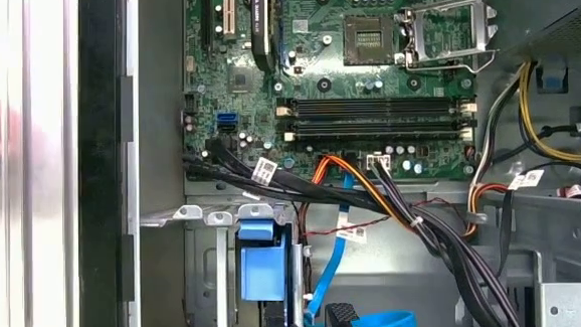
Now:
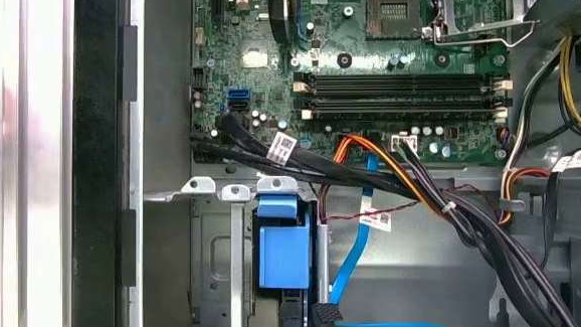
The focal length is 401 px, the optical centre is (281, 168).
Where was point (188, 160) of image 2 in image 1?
[181, 178]
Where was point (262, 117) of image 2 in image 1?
[249, 138]
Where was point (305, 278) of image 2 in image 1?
[280, 291]
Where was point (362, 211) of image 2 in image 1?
[339, 226]
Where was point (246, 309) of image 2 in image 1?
[232, 316]
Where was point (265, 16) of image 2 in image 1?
[250, 46]
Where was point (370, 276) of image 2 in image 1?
[348, 283]
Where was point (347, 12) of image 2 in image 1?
[326, 40]
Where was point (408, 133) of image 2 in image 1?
[382, 152]
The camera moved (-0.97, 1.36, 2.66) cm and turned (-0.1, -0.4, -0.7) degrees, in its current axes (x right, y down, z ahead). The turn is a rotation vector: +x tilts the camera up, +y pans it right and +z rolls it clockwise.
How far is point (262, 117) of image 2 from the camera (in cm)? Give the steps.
In image 1: (249, 138)
Lens distortion: small
With the camera's turn undone = (249, 138) rotated by (0.1, 0.4, 0.7) degrees = (252, 137)
Shift in y = 137 - 117 = 20 px
Pixels from centre = 137 - 168 = -31 px
Depth = (focal length * move down - pixels from centre * move ahead) / shift = (401 * 1.36 - (-31) * 2.66) / 20 = (545.36 - (-82.46)) / 20 = 627.82 / 20 = 31.4 cm
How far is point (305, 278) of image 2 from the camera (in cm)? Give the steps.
In image 1: (280, 291)
Lens distortion: small
With the camera's turn undone = (280, 291) rotated by (0.1, 0.4, 0.7) degrees = (281, 290)
Shift in x = 281 - 305 = -24 px
Pixels from centre = 281 - 281 = 0 px
Depth = (focal length * move right - pixels from centre * move ahead) / shift = (401 * (-0.97) - 0 * 2.66) / (-24) = (-388.97 - 0) / (-24) = -388.97 / (-24) = 16.2 cm
